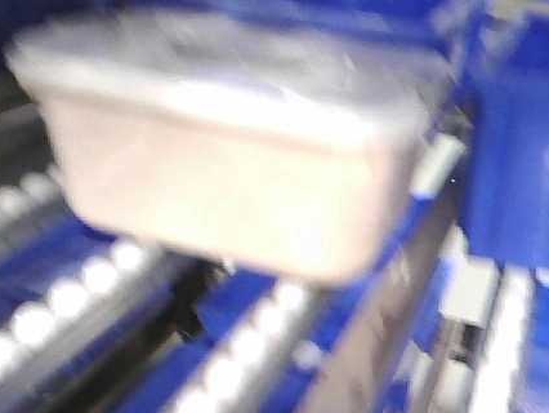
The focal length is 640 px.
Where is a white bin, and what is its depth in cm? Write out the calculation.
Location: (214, 136)
Edges: (40, 107), (410, 173)
Apparent size = √((410 - 40)² + (173 - 107)²) = 376 px
True size ≈ 28.2 cm
Distance from the camera = focal length × true size / apparent size = 640 × 28.2 / 376 = 48.0 cm
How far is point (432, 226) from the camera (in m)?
0.590
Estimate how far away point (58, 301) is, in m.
0.476
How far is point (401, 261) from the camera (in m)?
0.535
